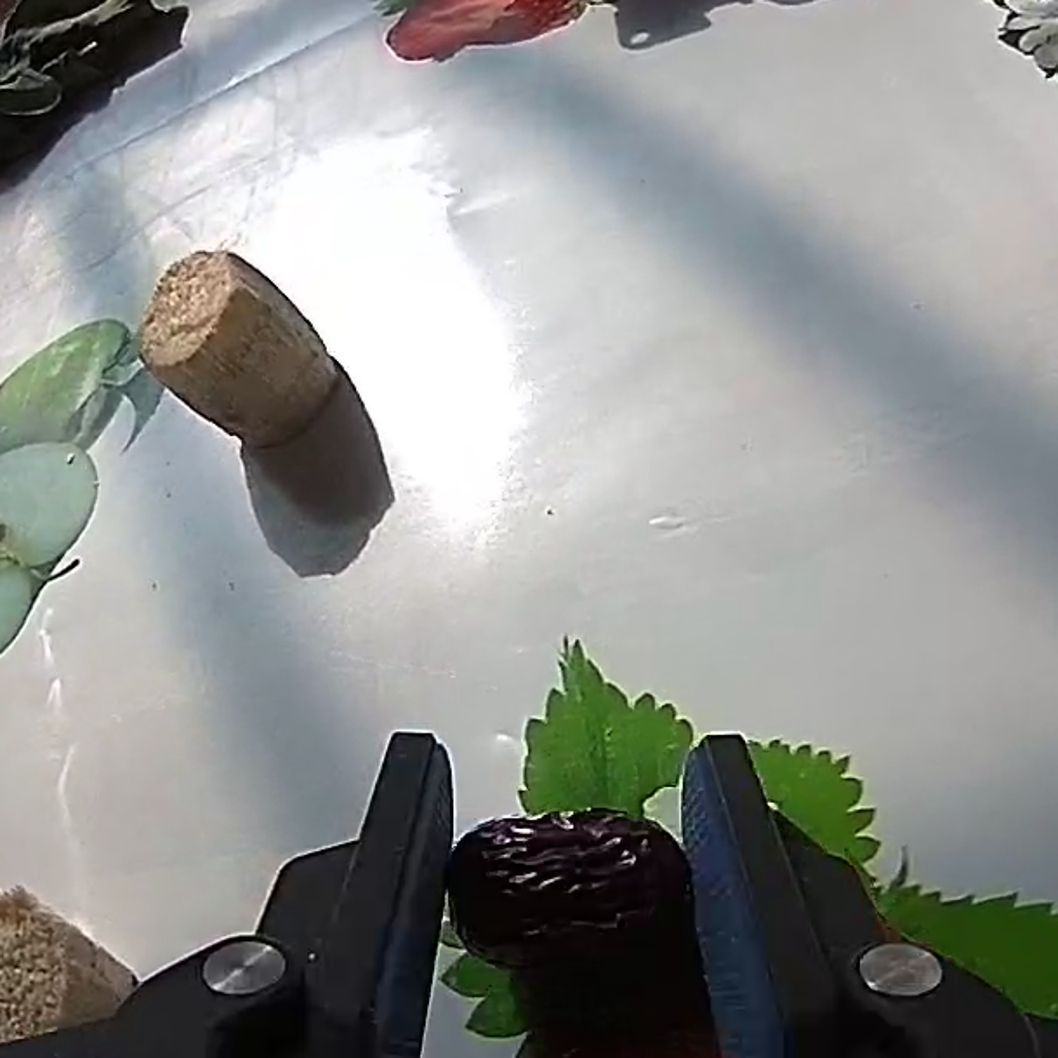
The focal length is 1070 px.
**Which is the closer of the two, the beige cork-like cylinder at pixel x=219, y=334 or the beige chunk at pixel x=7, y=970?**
The beige chunk sits closer.

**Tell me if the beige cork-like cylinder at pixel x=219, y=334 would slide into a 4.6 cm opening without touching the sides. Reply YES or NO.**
YES

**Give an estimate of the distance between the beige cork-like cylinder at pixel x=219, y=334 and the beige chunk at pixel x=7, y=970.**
The distance is about 10.7 cm.

